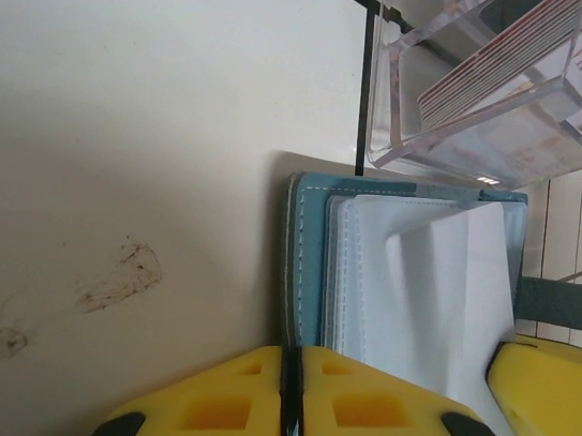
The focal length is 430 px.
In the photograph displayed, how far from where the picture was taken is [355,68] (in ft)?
0.37

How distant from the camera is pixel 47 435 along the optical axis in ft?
0.21

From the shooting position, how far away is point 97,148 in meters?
0.07

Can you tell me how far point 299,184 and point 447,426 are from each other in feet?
0.17

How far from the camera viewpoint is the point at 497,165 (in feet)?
0.50

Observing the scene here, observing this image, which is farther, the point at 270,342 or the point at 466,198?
the point at 466,198

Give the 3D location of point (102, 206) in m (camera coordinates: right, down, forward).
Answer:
(-0.030, -0.002, 0.068)

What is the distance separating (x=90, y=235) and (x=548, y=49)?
107 mm

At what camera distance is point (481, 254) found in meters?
0.14

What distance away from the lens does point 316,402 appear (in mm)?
66

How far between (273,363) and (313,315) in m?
0.02

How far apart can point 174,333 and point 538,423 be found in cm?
11.4

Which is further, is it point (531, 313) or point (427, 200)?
point (531, 313)

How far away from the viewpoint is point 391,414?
7.0 cm

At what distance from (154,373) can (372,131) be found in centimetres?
8.3

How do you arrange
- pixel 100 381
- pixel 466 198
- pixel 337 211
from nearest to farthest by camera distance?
pixel 100 381
pixel 337 211
pixel 466 198

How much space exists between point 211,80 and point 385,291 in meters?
0.07

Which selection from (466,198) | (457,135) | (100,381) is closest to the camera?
(100,381)

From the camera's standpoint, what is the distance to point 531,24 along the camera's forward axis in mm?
101

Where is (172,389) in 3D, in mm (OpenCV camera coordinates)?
(-20, 29, 71)

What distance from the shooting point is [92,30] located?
0.06 metres

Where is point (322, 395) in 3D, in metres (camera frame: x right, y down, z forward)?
(0.005, 0.029, 0.068)

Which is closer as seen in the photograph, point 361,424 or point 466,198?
point 361,424
